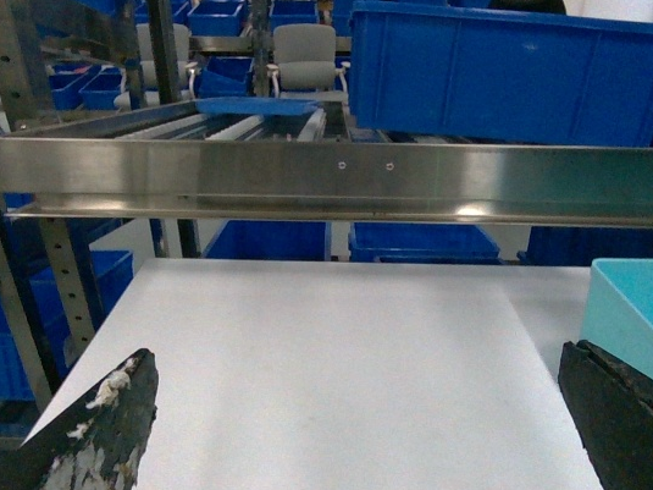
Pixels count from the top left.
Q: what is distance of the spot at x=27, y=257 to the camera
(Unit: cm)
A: 82 cm.
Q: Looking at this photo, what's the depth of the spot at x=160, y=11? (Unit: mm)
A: 1146 mm.
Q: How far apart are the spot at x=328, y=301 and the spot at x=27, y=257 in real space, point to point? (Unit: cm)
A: 55 cm.
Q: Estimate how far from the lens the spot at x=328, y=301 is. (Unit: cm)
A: 60 cm.
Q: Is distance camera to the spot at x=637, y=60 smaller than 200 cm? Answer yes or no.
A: Yes.
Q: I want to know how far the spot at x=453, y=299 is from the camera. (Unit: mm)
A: 605 mm.
